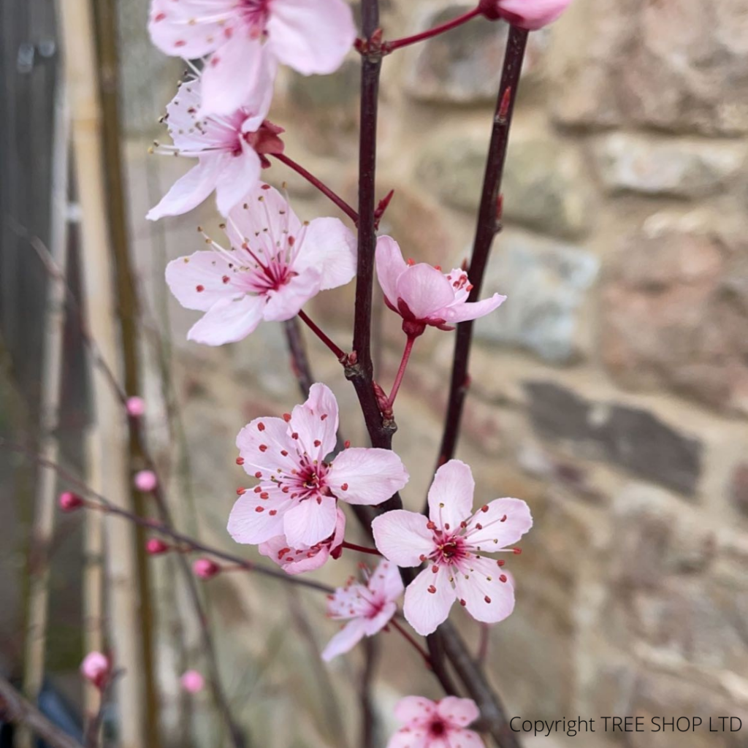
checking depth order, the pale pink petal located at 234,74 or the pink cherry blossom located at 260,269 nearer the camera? the pale pink petal
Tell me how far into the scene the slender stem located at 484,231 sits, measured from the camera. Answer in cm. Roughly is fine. 15cm
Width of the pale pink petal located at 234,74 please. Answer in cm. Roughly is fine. 1cm
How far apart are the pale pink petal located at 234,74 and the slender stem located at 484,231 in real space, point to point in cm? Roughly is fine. 5cm
